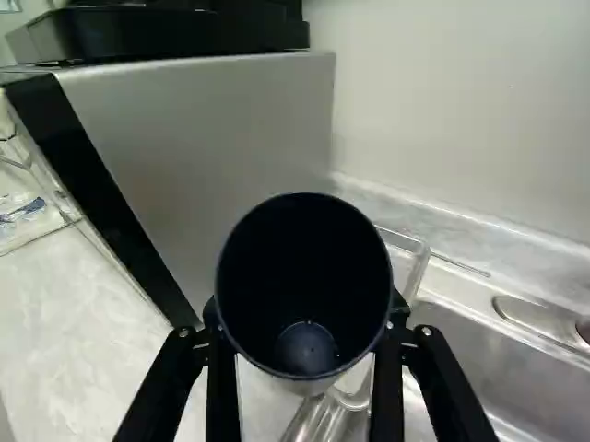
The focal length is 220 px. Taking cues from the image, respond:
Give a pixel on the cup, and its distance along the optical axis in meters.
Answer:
(304,267), 0.170 meters

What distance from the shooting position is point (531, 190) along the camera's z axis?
0.34 m

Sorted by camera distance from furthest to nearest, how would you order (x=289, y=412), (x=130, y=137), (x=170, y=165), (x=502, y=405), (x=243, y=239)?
(x=502, y=405), (x=289, y=412), (x=170, y=165), (x=130, y=137), (x=243, y=239)

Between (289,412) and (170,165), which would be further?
(289,412)

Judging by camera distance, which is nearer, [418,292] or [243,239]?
[243,239]

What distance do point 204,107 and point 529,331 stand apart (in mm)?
518

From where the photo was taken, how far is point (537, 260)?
0.36m

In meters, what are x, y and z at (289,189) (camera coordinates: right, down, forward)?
(-0.024, -0.069, 0.366)

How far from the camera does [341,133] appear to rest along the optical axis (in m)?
0.47

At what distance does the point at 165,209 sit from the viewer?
8.11 inches

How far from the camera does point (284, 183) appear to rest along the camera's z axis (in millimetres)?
350

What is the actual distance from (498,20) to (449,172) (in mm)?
209

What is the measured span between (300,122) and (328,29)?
0.20 meters

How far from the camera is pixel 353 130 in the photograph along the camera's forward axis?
17.68 inches

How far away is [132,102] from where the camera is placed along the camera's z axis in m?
0.16

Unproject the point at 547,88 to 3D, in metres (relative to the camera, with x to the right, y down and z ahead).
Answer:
(0.319, -0.186, 0.272)

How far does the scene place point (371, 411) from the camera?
0.09 metres

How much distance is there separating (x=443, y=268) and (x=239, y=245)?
0.43 metres
